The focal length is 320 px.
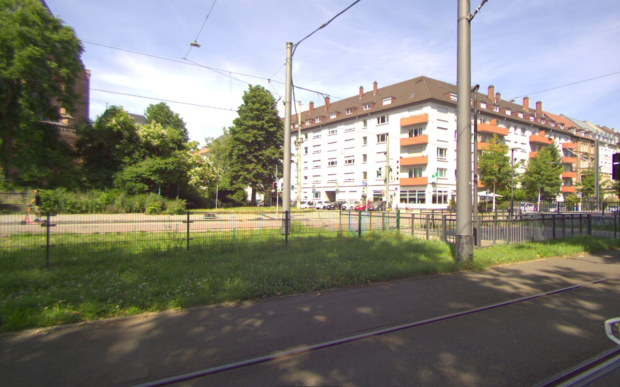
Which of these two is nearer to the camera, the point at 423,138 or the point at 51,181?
the point at 51,181

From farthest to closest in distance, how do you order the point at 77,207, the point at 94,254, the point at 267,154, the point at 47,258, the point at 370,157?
1. the point at 370,157
2. the point at 267,154
3. the point at 77,207
4. the point at 94,254
5. the point at 47,258

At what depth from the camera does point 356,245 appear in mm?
8772

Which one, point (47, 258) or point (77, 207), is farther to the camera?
point (77, 207)

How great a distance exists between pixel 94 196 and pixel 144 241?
71.2 ft

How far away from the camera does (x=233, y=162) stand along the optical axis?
41.9m

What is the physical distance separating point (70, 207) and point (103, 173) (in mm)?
7013

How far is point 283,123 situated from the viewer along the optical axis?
1298cm

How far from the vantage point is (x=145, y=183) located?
1215 inches

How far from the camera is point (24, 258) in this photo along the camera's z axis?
6.14m

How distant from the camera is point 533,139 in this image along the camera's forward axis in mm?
59496

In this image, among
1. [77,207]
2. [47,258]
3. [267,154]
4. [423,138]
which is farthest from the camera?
[423,138]

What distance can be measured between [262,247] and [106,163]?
31907mm

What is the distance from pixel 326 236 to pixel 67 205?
24270 mm

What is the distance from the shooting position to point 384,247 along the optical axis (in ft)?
28.1

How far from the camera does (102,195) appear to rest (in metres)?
27.0

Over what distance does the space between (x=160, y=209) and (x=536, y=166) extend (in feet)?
152

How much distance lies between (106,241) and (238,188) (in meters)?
41.8

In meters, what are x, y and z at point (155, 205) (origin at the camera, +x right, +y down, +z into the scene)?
(-13.17, 0.78, 26.67)

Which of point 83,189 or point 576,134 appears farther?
point 576,134

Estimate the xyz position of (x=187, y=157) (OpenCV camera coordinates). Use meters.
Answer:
(-12.49, -3.68, 31.77)

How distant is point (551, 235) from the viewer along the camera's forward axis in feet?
35.9

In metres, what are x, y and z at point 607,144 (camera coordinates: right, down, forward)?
(73.24, -12.27, 78.98)
